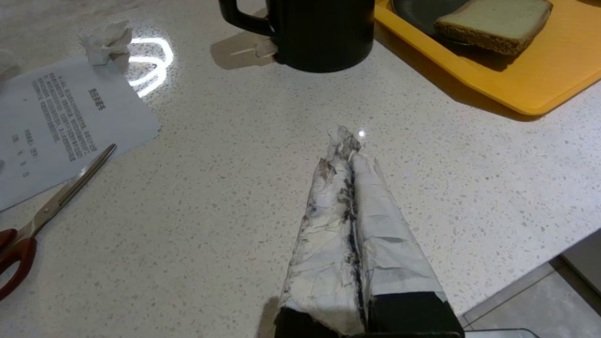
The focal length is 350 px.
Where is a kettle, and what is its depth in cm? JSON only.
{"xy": [319, 26], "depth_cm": 40.4}
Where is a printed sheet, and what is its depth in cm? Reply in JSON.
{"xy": [53, 124], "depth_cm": 43.8}
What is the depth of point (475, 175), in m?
0.342
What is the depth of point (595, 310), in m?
1.027
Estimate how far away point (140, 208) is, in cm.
34.9
